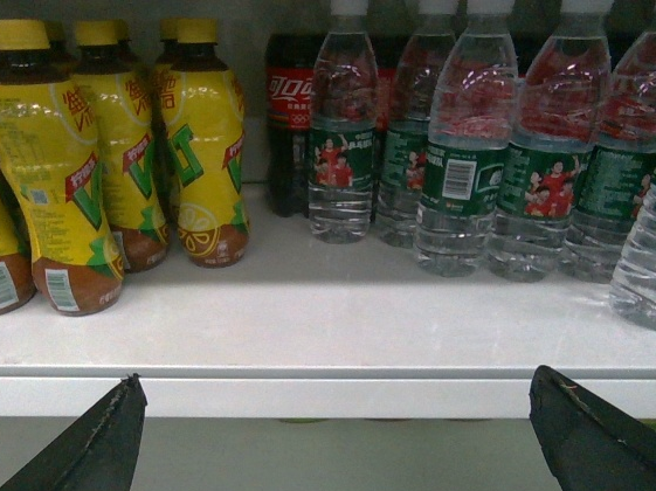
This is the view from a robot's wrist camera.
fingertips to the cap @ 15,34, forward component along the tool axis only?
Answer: 246 mm.
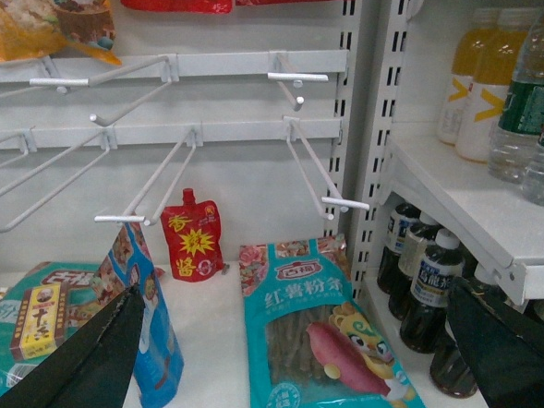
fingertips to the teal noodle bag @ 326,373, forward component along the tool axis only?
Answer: 213 mm.
